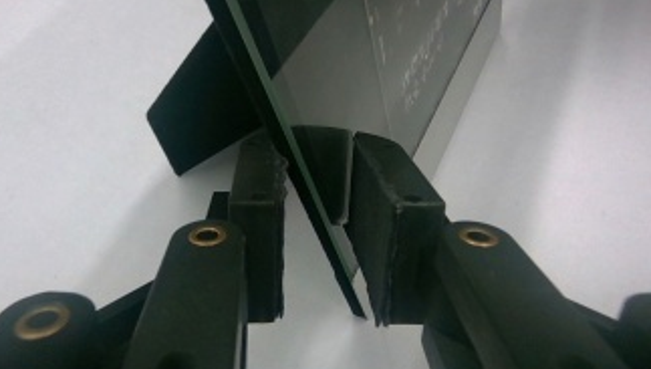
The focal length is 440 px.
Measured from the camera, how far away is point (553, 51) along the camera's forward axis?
214mm

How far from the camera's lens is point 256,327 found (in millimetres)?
146

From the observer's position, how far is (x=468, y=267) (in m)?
0.07

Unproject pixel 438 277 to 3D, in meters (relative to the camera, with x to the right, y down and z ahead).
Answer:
(0.020, 0.017, 0.081)

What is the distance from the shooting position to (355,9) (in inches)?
3.69

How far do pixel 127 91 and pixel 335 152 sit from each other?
0.15m

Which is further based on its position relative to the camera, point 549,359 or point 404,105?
point 404,105

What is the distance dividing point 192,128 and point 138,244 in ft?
0.17

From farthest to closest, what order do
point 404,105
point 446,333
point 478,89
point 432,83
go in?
point 478,89 → point 432,83 → point 404,105 → point 446,333

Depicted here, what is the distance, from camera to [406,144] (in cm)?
14.3

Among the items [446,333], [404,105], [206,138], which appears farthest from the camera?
[206,138]

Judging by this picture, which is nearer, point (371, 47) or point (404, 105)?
point (371, 47)

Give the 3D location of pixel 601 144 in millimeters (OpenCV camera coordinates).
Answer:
(110, -16, 184)

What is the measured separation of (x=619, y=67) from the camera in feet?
0.68

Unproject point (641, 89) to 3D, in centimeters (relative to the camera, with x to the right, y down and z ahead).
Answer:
(13.5, -4.1, 19.9)

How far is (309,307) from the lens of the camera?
0.492ft

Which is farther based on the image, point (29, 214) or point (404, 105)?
point (29, 214)

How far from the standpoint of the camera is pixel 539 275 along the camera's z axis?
7.0 centimetres

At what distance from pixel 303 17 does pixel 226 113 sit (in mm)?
102

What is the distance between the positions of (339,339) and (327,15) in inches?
4.03

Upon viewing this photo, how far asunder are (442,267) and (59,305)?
0.201 ft

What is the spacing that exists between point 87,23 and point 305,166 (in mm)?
218

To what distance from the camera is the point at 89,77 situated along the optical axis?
8.47 inches
